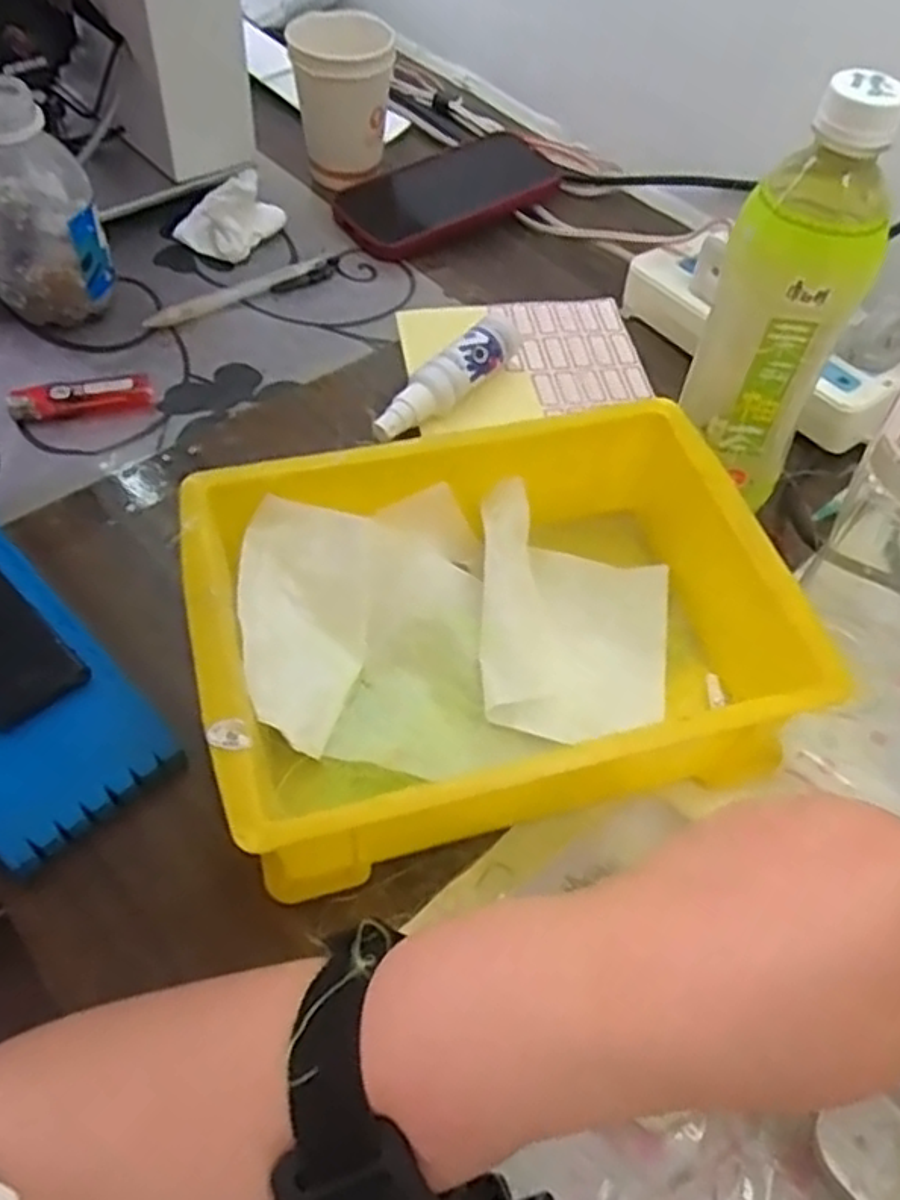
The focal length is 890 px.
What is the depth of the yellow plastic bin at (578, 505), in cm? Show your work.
Edge pixels: (208, 756), (804, 595)
Actual size across the view ≈ 27.4 cm
Size in the image = √((804 - 208)² + (756 - 595)²) = 617 px
Depth = focal length · actual size / size in the image = 890 · 27.4 / 617 = 39.5 cm
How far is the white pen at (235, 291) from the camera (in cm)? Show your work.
Edge pixels: (143, 326), (339, 259)
Actual size across the view ≈ 13.5 cm
Size in the image = √((339 - 143)² + (326 - 259)²) = 207 px
Depth = focal length · actual size / size in the image = 890 · 13.5 / 207 = 58.0 cm
